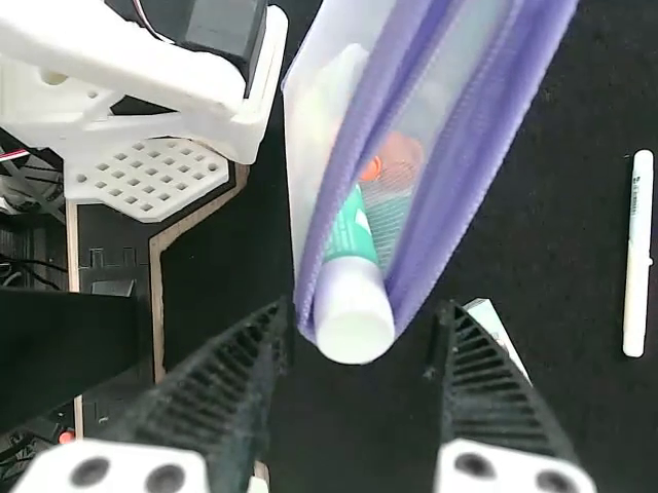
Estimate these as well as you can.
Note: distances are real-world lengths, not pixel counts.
pixel (112,352) to pixel (617,339) straight line: 30.6 cm
pixel (631,115) depth from viewpoint: 33.4 cm
d_depth(pixel (617,339), pixel (96,461)): 23.5 cm
